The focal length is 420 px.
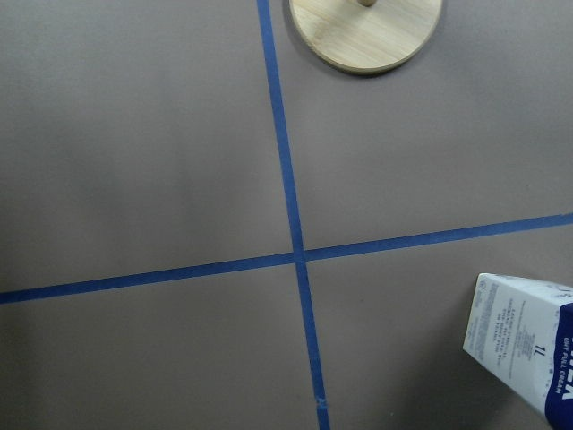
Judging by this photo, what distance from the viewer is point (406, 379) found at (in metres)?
0.369

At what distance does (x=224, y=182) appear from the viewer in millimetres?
365

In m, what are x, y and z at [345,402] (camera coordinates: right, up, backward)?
(0.052, -0.166, -0.373)

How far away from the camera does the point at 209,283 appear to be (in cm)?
37.1

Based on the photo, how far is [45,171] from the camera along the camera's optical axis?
0.372 m

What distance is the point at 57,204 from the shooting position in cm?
37.3

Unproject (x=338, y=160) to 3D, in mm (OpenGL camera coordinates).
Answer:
(45, 49, -360)

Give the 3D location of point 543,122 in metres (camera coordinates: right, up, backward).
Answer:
(0.217, 0.080, -0.350)

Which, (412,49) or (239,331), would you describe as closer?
(412,49)

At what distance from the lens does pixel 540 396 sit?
264 mm

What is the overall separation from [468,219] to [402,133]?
0.094 m

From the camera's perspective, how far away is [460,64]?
1.148ft

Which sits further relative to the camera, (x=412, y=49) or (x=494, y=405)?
(x=494, y=405)

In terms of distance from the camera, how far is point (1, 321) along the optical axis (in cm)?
38.1

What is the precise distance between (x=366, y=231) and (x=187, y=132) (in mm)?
179

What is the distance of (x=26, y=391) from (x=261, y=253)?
10.05 inches

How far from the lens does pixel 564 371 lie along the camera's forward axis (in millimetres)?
252

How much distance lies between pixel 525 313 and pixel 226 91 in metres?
0.292

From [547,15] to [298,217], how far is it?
267 millimetres

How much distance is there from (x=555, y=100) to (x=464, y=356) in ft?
0.761

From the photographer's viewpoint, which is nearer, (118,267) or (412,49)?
(412,49)
